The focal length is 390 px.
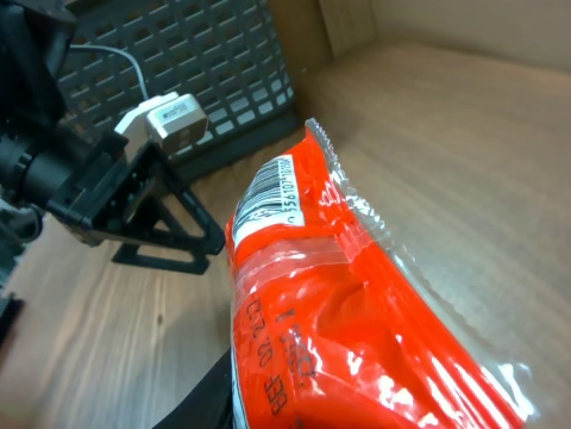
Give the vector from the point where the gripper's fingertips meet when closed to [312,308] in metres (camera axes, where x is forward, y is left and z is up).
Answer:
(-0.023, 0.002, 0.017)

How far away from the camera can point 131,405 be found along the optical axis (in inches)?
12.34

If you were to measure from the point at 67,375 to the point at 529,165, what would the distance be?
472 mm

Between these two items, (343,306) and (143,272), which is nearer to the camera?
(343,306)

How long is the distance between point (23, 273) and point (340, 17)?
0.772m

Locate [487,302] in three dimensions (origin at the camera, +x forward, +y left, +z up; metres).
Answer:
(0.251, -0.137, -0.059)

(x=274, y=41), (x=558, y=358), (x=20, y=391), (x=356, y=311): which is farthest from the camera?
(x=274, y=41)

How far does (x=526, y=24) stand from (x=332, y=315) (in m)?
0.553

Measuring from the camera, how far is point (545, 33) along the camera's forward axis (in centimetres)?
44.0

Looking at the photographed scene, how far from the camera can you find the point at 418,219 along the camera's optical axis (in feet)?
1.117

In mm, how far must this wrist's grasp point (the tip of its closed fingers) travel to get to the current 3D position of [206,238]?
165

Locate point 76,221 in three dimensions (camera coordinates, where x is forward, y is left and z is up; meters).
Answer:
(0.219, 0.114, -0.004)

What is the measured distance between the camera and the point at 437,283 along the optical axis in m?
0.280

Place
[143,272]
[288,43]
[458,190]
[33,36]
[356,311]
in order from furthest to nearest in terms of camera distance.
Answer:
[288,43] > [143,272] > [458,190] > [33,36] > [356,311]

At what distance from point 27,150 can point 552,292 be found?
1.147 ft

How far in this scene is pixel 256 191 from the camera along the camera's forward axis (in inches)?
4.28

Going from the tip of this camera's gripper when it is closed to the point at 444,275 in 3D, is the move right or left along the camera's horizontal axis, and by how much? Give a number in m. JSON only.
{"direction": "right", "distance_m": 0.113}

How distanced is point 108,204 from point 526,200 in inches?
12.18

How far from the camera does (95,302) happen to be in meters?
0.457

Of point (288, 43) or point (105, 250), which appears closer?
point (105, 250)

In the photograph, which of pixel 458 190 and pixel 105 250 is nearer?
pixel 458 190

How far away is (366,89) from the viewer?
2.057 feet

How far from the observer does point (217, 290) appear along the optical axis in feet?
1.252

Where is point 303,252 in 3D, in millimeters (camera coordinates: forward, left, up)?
(84, -4, -8)

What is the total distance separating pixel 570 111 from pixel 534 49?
0.146 m

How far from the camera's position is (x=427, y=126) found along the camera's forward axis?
458 millimetres

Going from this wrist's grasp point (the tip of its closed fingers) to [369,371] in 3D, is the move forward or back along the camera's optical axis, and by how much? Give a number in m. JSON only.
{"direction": "back", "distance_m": 0.034}
